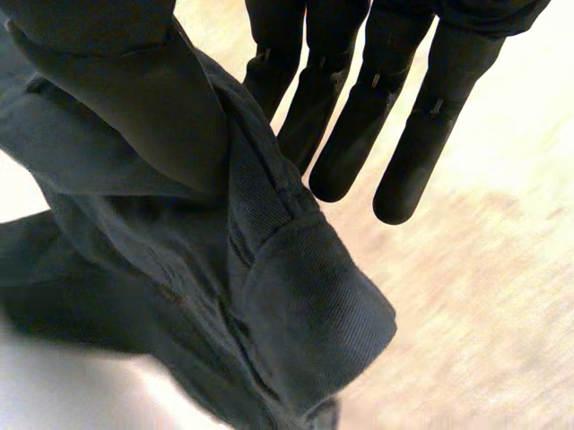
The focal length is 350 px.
### In this picture, how far from the camera is pixel <551, 310>? No need to be exact.
The camera is 503 mm from pixel <551, 310>.

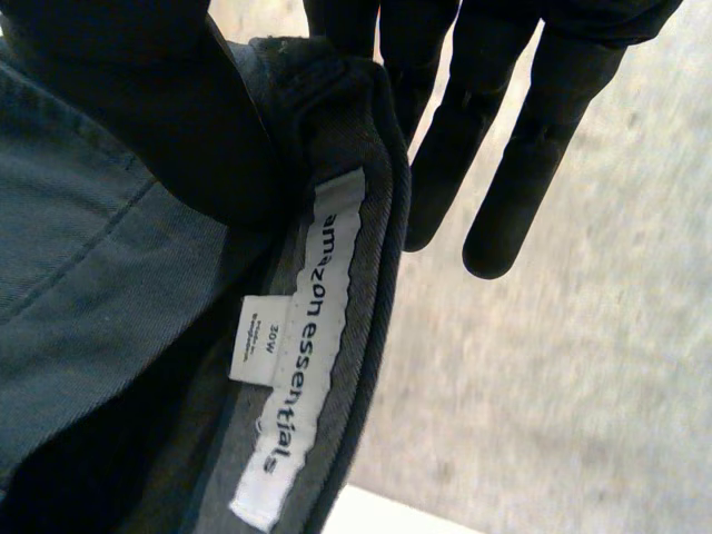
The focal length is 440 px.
### In this picture, how far from the camera is pixel <516, 278>? No need to be exact.
The camera is 605 mm from pixel <516, 278>.

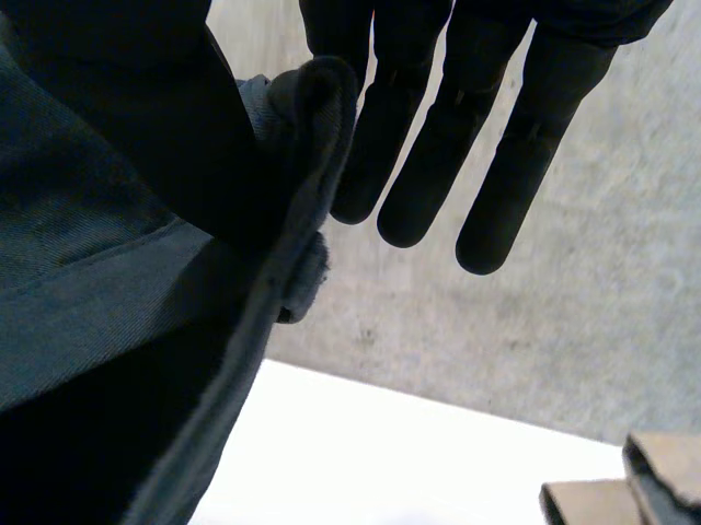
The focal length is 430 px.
### In this picture, how far from the camera is pixel <490, 248>? No need to be exact.
The camera is 132 mm from pixel <490, 248>.

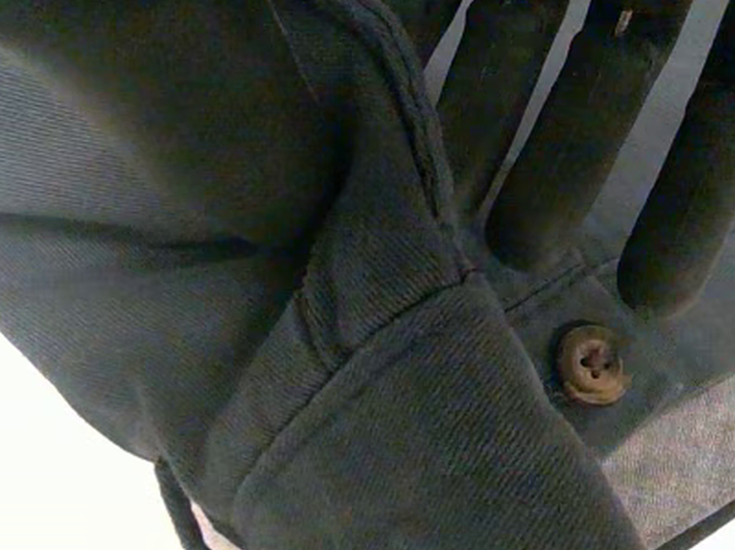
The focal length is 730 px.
### In this picture, how far from the camera is pixel <133, 479>? No need to be exact.
The camera is 168 mm from pixel <133, 479>.

